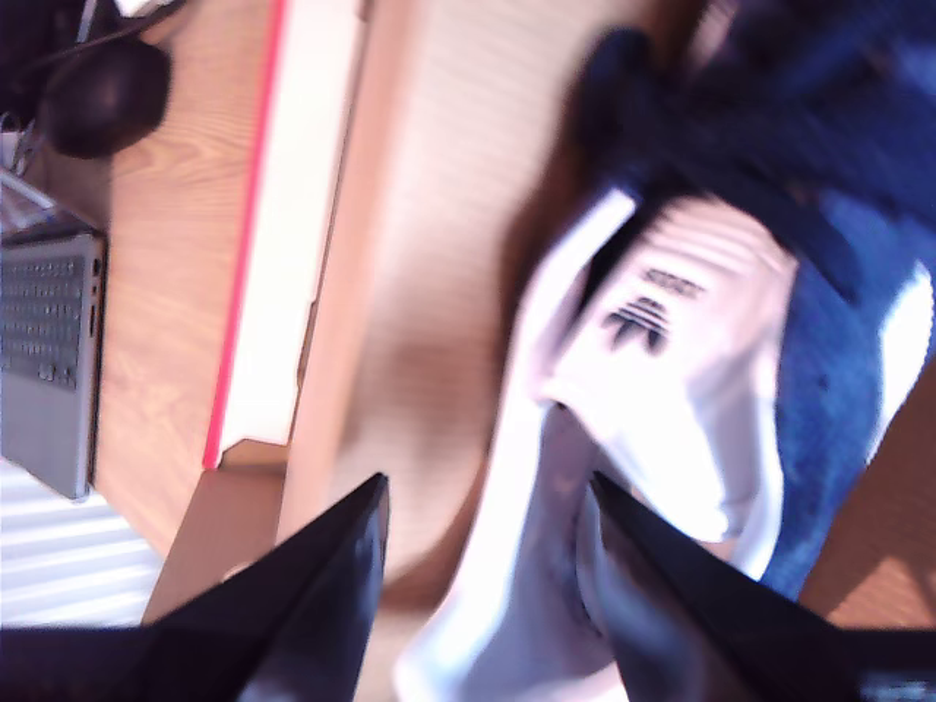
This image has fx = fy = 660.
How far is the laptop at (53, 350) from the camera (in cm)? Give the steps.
True span ≈ 27.4 cm
Endpoints: (53, 201), (53, 489)
Span in the image = 489 - 201 = 288 px
Depth = focal length × true span / span in the image = 660 × 27.4 / 288 = 62.8 cm
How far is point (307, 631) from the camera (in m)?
0.09
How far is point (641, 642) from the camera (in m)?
0.10
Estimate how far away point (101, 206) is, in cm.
59.0
